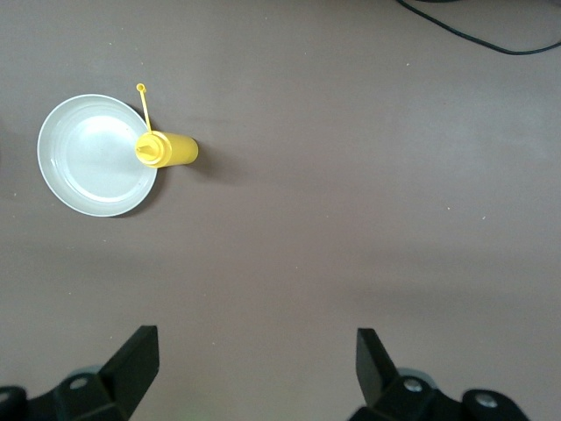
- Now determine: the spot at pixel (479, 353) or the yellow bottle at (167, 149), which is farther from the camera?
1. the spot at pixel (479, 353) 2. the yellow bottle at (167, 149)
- 1.
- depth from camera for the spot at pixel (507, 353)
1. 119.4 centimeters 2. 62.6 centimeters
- 2.
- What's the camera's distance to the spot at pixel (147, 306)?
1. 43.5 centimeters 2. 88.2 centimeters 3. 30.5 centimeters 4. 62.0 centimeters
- 4.
